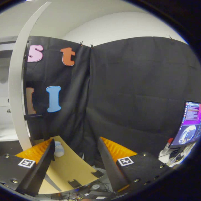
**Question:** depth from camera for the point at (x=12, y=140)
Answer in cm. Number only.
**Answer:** 26.6

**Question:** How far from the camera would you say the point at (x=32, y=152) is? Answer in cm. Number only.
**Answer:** 6.9

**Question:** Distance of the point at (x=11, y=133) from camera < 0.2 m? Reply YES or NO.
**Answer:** NO

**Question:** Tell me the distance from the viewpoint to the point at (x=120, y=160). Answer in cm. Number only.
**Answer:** 7.3

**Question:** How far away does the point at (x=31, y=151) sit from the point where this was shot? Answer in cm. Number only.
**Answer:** 7.0

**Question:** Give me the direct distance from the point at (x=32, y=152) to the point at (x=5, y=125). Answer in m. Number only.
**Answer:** 0.684

